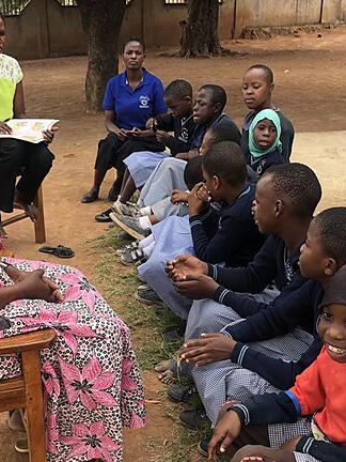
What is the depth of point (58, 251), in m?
4.367
